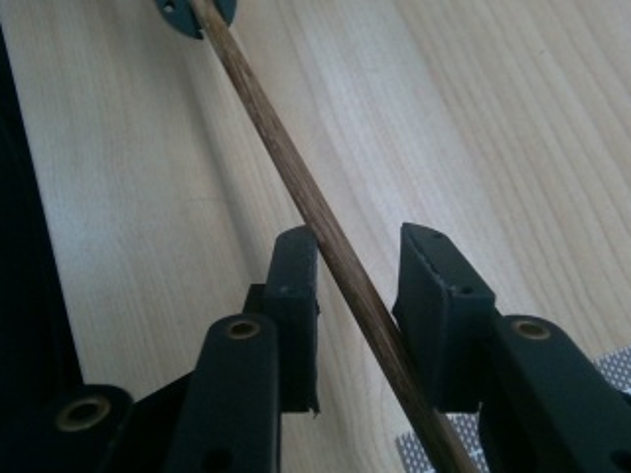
The actual distance between the point at column 115, row 227 and the point at column 211, row 221 is close to 3.4 cm.
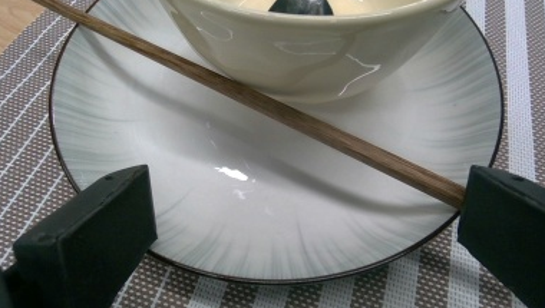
The actual distance between the white plate seen at column 211, row 194 and the bowl seen at column 311, row 39 is close to 7.1 cm.
